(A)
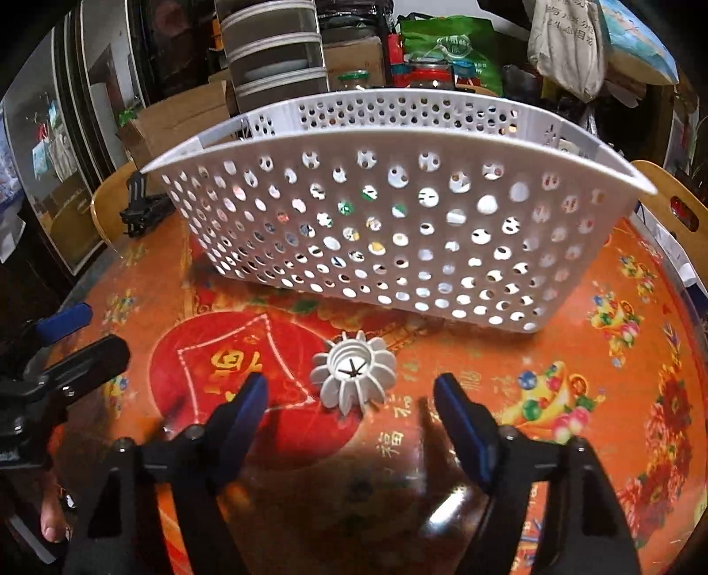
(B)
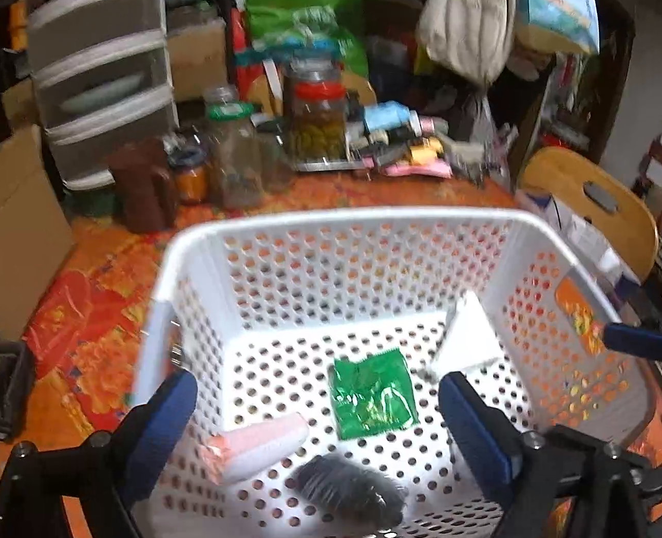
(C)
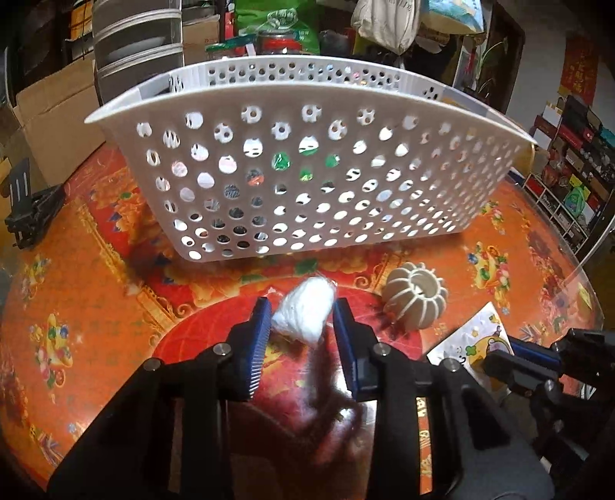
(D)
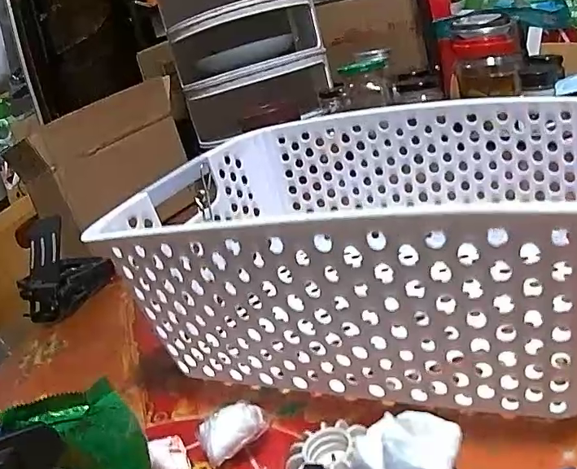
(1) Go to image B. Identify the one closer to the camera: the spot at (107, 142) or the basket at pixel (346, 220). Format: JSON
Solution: {"value": "basket at pixel (346, 220)"}
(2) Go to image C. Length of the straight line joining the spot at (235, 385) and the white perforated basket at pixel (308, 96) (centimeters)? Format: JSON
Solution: {"value_cm": 10.3}
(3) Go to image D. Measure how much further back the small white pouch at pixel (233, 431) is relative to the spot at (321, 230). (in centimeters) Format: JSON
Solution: {"value_cm": 4.8}
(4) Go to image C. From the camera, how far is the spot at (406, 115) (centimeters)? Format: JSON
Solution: {"value_cm": 8.4}
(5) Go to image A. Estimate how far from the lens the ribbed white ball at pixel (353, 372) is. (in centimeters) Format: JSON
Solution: {"value_cm": 12.2}
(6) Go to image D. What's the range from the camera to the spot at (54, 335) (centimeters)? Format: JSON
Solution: {"value_cm": 49.0}
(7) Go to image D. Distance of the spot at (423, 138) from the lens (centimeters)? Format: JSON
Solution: {"value_cm": 36.7}
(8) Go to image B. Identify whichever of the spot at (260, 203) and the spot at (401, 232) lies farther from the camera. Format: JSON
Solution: {"value": "spot at (260, 203)"}
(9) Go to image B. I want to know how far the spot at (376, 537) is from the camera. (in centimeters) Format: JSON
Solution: {"value_cm": 13.6}
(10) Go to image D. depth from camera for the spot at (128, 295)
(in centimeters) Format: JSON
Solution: {"value_cm": 51.4}
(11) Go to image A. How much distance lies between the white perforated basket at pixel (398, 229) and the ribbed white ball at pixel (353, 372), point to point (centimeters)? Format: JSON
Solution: {"value_cm": 6.7}
